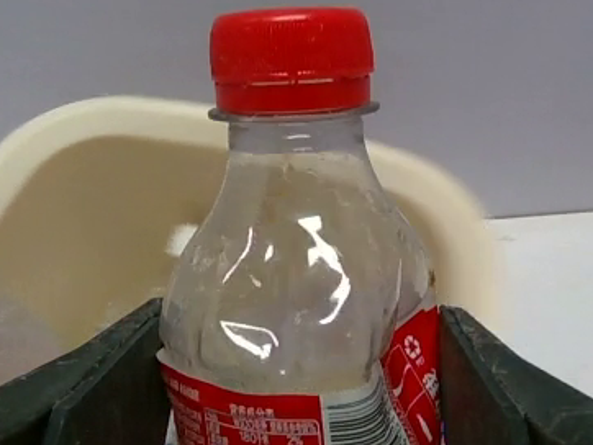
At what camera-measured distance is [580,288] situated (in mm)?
520

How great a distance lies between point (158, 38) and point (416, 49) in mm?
160

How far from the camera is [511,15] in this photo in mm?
394

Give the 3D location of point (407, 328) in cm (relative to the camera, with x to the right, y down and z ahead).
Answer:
(2.0, 1.9, 11.2)

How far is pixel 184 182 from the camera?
28.9cm

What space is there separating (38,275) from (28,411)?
22.2cm

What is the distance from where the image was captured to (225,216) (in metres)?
0.12

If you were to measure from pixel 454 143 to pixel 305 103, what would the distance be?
15.50 inches

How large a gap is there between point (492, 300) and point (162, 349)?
14.4 cm

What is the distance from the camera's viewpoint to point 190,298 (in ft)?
0.38

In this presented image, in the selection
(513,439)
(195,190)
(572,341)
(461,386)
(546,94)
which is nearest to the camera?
(513,439)

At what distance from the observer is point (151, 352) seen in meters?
0.11

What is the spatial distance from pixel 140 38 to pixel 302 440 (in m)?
0.33

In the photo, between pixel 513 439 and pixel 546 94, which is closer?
pixel 513 439

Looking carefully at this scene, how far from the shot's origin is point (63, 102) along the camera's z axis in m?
0.42

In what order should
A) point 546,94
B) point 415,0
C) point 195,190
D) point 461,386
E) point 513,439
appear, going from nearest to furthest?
point 513,439, point 461,386, point 195,190, point 415,0, point 546,94

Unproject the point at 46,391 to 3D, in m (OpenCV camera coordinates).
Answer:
(-0.033, 0.023, 0.087)

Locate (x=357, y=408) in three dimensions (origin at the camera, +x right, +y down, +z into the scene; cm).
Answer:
(1.0, 3.1, 10.4)

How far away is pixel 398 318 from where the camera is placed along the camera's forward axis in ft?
0.36

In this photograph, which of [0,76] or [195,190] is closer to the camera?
[195,190]

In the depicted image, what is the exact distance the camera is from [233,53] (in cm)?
11.0

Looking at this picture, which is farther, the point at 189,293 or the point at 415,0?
the point at 415,0

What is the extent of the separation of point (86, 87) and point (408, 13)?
0.675 ft
